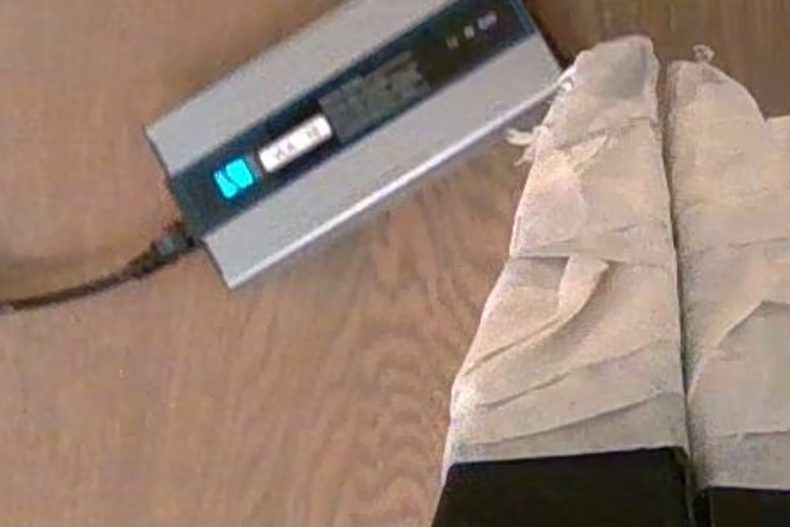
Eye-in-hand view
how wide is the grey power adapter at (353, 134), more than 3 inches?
Yes
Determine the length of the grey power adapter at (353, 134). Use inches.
8.8 inches
